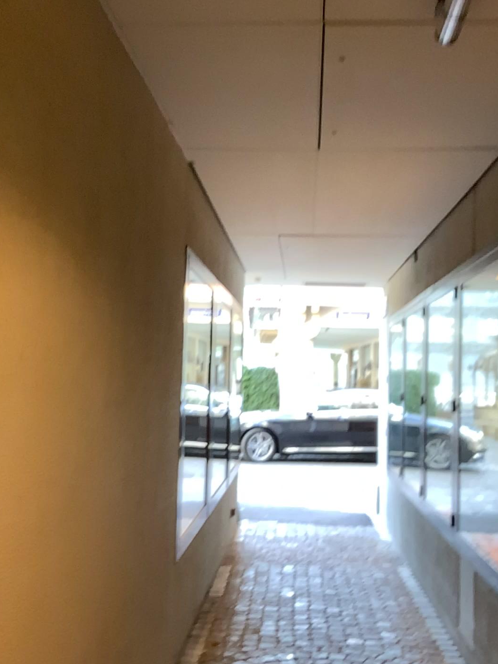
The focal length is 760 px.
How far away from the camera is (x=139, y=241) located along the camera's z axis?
287 cm

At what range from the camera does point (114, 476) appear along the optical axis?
2602 millimetres

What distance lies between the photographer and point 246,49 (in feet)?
8.37

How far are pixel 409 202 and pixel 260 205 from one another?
0.97 meters

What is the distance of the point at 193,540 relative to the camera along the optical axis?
464 centimetres

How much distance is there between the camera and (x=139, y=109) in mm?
2830

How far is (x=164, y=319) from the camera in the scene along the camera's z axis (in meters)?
3.45

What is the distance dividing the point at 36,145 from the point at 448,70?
61.1 inches

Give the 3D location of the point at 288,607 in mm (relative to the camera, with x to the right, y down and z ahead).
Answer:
(248, 1716, 4732)

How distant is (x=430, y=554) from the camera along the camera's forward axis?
15.8 feet

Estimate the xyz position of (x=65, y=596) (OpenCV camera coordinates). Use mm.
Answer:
(-497, 716, 2064)

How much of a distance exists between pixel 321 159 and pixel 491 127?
35.1 inches

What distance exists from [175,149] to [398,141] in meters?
1.04

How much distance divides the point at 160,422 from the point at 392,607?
236 cm

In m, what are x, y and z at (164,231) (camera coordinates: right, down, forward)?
(-0.37, -0.45, 3.39)

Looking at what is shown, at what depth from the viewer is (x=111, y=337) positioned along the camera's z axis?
254cm

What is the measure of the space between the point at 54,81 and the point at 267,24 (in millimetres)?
779

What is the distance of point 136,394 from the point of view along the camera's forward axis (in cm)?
290
